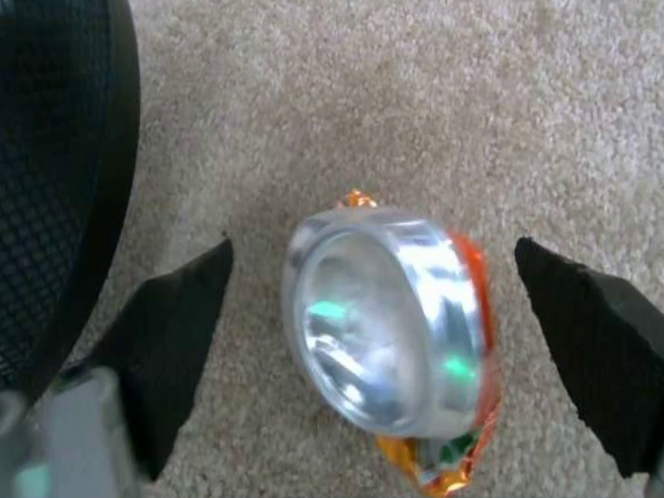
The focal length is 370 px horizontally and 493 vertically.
<question>From this vantage point, how far off is the surface at (x=649, y=343)?</question>
<answer>~2.8 in</answer>
<question>what's the gap in depth from the surface at (x=572, y=165) to the surface at (x=392, y=60)</question>
<answer>~1.2 in</answer>
<question>Tell me: the surface at (x=633, y=364) or the surface at (x=517, y=66), which is nearer the camera?</question>
<answer>the surface at (x=633, y=364)</answer>
<question>How far would I have to move to get from the surface at (x=649, y=343) to the surface at (x=572, y=165) in a straight line?</question>
<answer>~4.1 in</answer>
<question>Camera distance of the surface at (x=188, y=226)?</question>
<answer>~7.0 in</answer>
<question>Checking: how far is the surface at (x=517, y=66) from the surface at (x=119, y=281)?</question>
<answer>~8.1 in</answer>
<question>Tell me the distance from the camera to the surface at (x=119, y=281).</question>
<answer>~6.9 in</answer>
